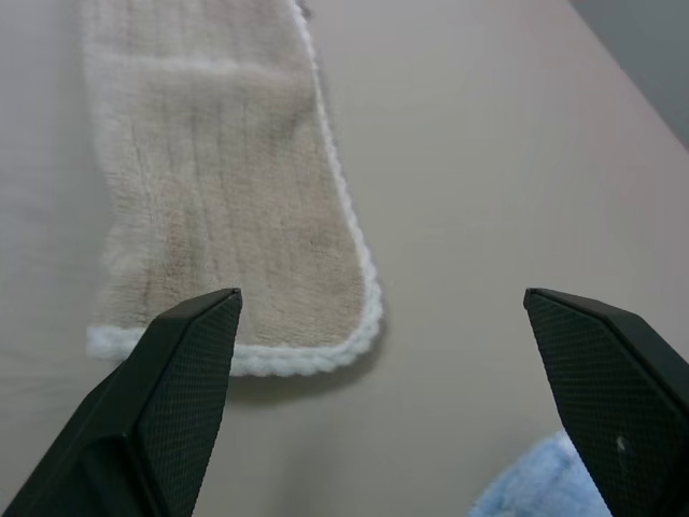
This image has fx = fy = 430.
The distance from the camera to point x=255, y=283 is 6.4 inches.
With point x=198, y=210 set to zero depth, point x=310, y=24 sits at 3.6 inches.
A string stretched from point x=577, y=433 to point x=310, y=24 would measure 10.1 inches.
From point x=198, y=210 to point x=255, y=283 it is 1.5 inches.
